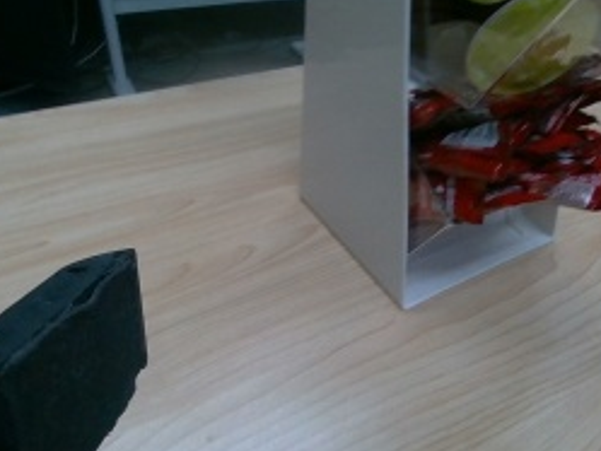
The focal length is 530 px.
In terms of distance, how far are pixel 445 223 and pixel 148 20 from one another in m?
2.226

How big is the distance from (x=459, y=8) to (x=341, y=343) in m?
0.177

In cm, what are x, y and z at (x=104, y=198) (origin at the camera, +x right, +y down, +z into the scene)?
(-13.8, -1.8, 37.7)

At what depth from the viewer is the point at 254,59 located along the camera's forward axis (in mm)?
2070

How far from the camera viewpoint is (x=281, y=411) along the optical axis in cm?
25.7

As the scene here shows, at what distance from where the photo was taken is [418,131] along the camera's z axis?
0.856 feet

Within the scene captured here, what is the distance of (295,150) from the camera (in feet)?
1.430

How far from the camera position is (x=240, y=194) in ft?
1.276

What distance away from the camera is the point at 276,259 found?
33.8 cm

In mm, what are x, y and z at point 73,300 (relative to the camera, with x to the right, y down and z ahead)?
(-32, 11, 75)

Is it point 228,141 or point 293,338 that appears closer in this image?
point 293,338

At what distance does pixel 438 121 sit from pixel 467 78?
0.105ft

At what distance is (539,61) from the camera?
0.698 ft

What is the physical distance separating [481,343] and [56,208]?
11.47 inches

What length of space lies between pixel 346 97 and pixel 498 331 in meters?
0.161

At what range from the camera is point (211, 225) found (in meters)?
0.361

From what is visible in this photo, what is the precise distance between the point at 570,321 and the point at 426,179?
0.450 feet

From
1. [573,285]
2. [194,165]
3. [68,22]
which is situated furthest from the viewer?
[68,22]

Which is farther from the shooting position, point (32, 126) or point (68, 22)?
point (68, 22)

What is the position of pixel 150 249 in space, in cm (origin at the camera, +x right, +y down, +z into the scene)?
(-9.6, 1.6, 34.1)

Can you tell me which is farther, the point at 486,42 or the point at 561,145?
the point at 561,145

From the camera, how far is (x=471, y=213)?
0.811 ft

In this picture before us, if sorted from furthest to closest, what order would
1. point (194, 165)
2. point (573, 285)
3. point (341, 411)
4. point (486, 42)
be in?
1. point (194, 165)
2. point (573, 285)
3. point (341, 411)
4. point (486, 42)
